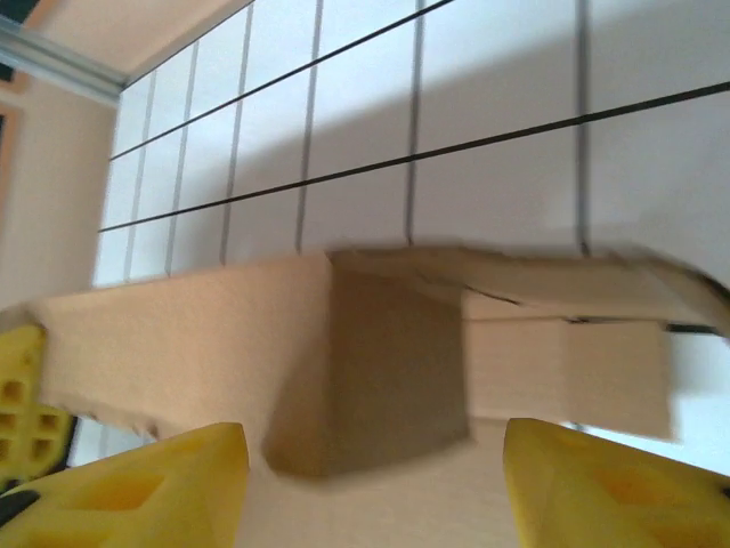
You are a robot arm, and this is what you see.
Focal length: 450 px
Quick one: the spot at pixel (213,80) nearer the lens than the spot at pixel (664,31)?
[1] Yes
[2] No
[2]

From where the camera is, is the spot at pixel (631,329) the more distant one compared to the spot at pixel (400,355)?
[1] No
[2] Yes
[2]

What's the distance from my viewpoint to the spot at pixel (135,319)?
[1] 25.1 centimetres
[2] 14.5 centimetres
[2]

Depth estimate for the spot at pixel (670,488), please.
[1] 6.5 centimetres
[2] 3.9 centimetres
[1]

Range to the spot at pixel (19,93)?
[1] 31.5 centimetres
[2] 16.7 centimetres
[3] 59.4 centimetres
[3]

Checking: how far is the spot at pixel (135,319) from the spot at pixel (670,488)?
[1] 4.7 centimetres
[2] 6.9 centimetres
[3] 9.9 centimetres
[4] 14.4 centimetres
[4]

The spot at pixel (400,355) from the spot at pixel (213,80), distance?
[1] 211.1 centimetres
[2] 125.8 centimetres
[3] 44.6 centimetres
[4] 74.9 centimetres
[3]

